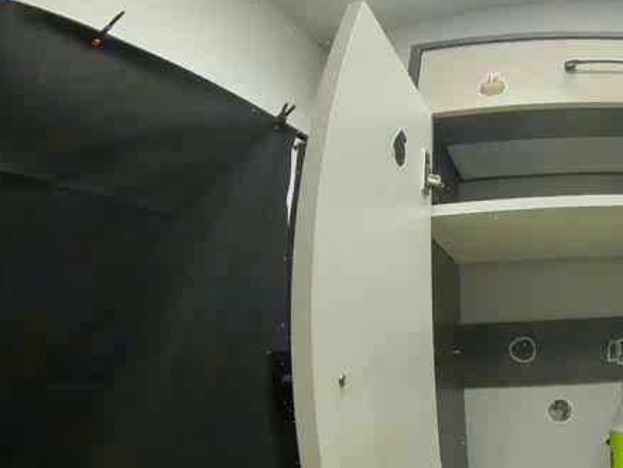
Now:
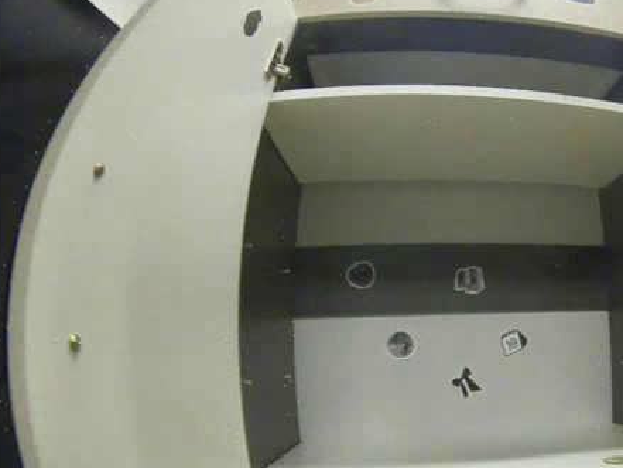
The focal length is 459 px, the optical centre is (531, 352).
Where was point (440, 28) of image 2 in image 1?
[571, 117]
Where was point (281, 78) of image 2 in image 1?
[436, 188]
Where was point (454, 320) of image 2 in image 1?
[606, 387]
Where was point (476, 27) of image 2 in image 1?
[607, 115]
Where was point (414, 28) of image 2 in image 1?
[547, 118]
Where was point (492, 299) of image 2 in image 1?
out of view
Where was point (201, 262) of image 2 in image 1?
[406, 397]
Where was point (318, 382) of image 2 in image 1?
[487, 447]
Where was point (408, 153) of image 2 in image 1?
[560, 241]
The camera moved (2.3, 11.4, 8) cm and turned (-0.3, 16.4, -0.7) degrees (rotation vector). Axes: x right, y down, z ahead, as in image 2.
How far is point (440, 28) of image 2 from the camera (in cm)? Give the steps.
In image 1: (571, 117)
Lens distortion: too large to triangulate
Depth ≈ 41.5 cm
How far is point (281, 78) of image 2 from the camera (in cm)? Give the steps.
In image 1: (436, 188)
Lens distortion: too large to triangulate
Depth ≈ 33.9 cm
